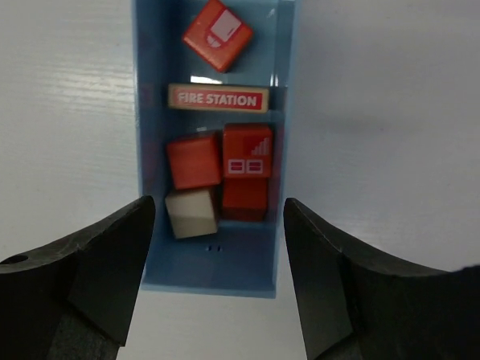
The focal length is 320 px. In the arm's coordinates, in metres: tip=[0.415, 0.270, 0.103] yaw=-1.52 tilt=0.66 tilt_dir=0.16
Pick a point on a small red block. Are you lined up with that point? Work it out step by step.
Small red block: at (244, 195)
Spot straight below the gripper: (227, 178)
Gap right in the image ≈ 0.010 m
Gap up in the image ≈ -0.014 m
Image right, in the arm's axes = (cos(yaw), sin(yaw)) = (cos(-1.52), sin(-1.52)) = (0.051, -0.999)
Image up, in the arm's axes = (-sin(yaw), cos(yaw)) = (0.999, 0.051)
Move = gap right × image right + gap up × image up = 0.010 × (0.051, -0.999) + (-0.014) × (0.999, 0.051) = (-0.013, -0.011) m
Target = tip + move = (0.415, 0.270) + (-0.013, -0.011) = (0.402, 0.259) m
Distance to move = √((-0.013)² + (-0.011)²) = 0.017 m
Lined up (within 0.02 m)? 0.017 < 0.02, so yes
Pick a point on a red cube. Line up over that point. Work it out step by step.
Red cube: at (247, 142)
Spot straight below the gripper: (227, 178)
Gap right in the image ≈ 0.012 m
Gap up in the image ≈ 0.022 m
Image right, in the arm's axes = (cos(yaw), sin(yaw)) = (cos(-1.52), sin(-1.52)) = (0.051, -0.999)
Image up, in the arm's axes = (-sin(yaw), cos(yaw)) = (0.999, 0.051)
Move = gap right × image right + gap up × image up = 0.012 × (0.051, -0.999) + 0.022 × (0.999, 0.051) = (0.023, -0.011) m
Target = tip + move = (0.415, 0.270) + (0.023, -0.011) = (0.438, 0.259) m
Distance to move = √(0.023² + (-0.011)²) = 0.025 m
Lined up already (within 0.02 m)? 0.025 ≥ 0.02, so no
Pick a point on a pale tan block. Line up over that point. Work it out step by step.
Pale tan block: at (191, 207)
Spot straight below the gripper: (227, 178)
Gap right in the image ≈ -0.024 m
Gap up in the image ≈ -0.021 m
Image right, in the arm's axes = (cos(yaw), sin(yaw)) = (cos(-1.52), sin(-1.52)) = (0.051, -0.999)
Image up, in the arm's axes = (-sin(yaw), cos(yaw)) = (0.999, 0.051)
Move = gap right × image right + gap up × image up = -0.024 × (0.051, -0.999) + (-0.021) × (0.999, 0.051) = (-0.022, 0.023) m
Target = tip + move = (0.415, 0.270) + (-0.022, 0.023) = (0.393, 0.293) m
Distance to move = √((-0.022)² + 0.023²) = 0.032 m
Lined up already (within 0.02 m)? 0.032 ≥ 0.02, so no
